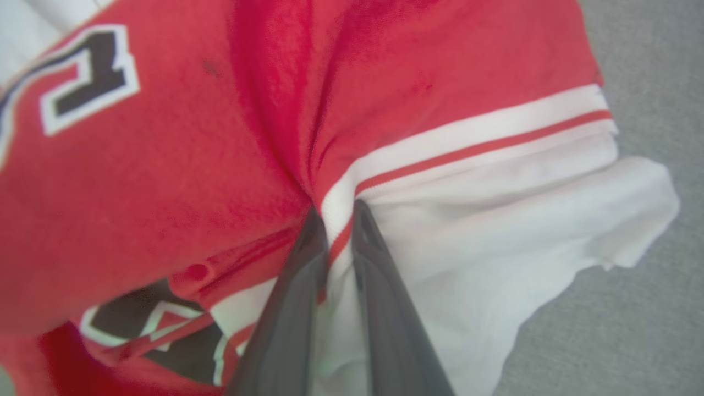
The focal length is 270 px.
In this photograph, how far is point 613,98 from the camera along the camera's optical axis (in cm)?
10.1

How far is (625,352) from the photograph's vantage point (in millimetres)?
106

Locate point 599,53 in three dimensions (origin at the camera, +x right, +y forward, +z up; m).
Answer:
(0.100, 0.101, 0.054)

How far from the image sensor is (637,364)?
0.11 meters

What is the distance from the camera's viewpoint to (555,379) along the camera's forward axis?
0.11 m

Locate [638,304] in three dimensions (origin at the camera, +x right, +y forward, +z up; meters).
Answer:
(0.121, 0.104, -0.049)

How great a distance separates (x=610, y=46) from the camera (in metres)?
0.10

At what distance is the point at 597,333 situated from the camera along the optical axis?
10.5 cm

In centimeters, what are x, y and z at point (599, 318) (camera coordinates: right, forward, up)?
(10.3, 10.5, -5.4)

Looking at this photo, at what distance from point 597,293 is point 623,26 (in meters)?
0.11

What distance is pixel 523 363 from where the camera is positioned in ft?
0.35

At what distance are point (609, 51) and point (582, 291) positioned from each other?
0.319 feet

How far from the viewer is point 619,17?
10.1 centimetres

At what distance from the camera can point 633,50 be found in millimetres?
101
